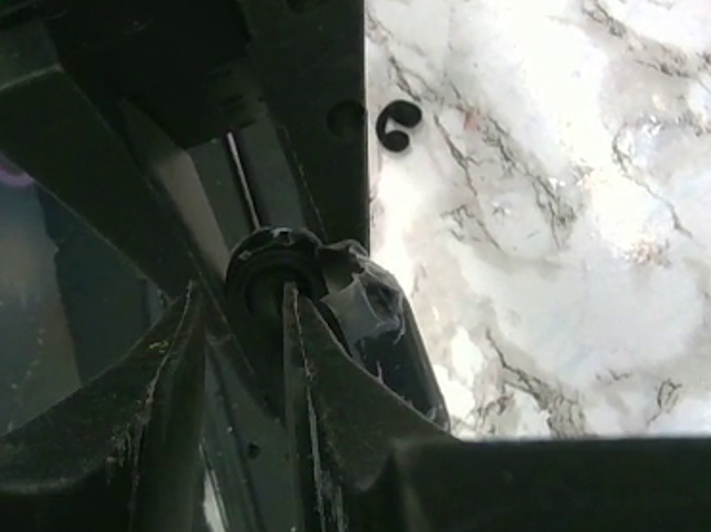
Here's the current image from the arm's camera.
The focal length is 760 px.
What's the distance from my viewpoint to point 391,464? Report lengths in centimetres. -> 4 cm.
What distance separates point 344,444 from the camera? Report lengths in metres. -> 0.08 m.
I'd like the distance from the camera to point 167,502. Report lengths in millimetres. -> 108 mm.
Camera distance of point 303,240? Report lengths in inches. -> 6 in.
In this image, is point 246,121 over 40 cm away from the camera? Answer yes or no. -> No.
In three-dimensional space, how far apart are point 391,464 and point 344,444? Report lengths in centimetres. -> 4 cm.
